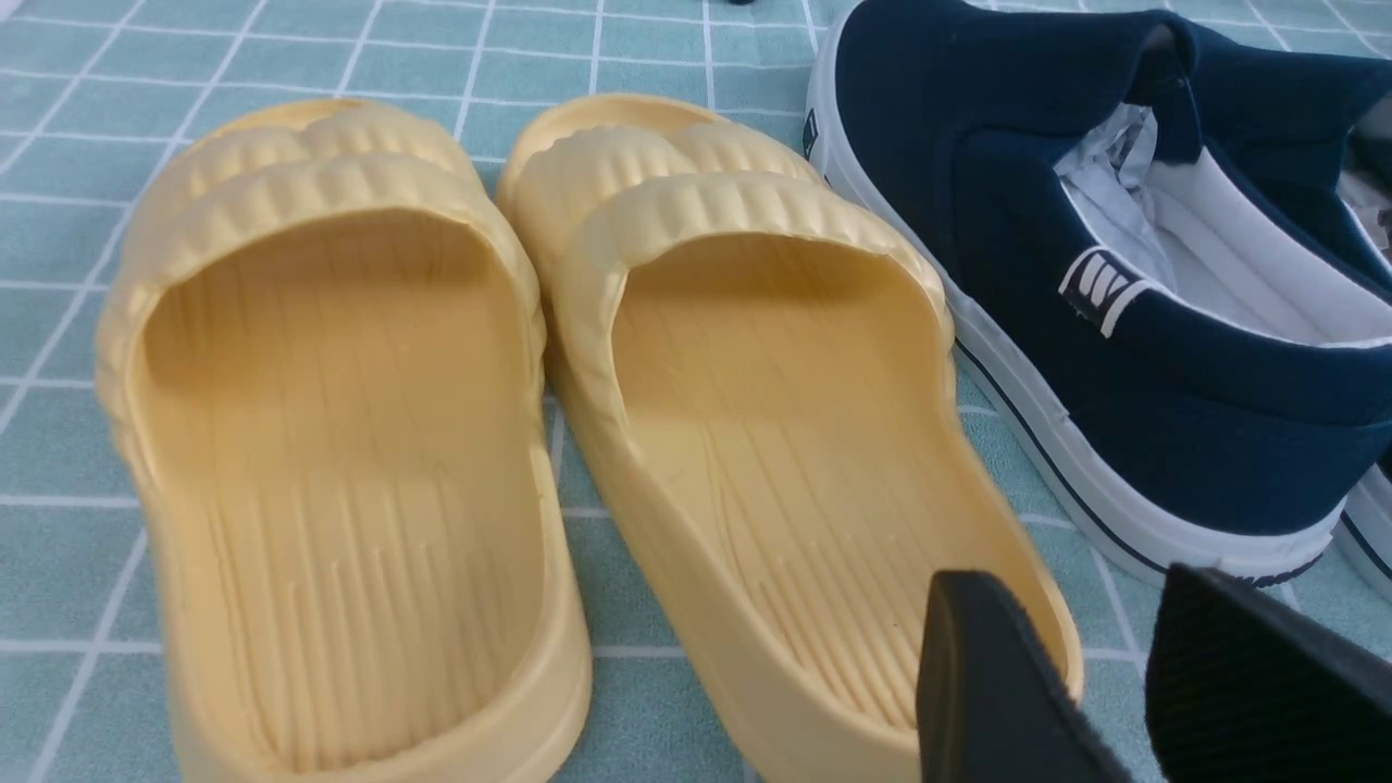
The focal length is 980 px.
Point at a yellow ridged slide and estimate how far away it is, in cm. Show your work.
Position in the image: (752, 376)
Endpoints: (607, 503), (950, 345)
Apparent size = sqrt((950 - 607)^2 + (503 - 345)^2) = 378 px
Physical size: about 10.7 cm
Distance = focal length * physical size / apparent size = 980 * 10.7 / 378 = 27.7 cm
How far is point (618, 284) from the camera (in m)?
0.247
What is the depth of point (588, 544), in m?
0.279
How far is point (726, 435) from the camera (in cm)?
27.7
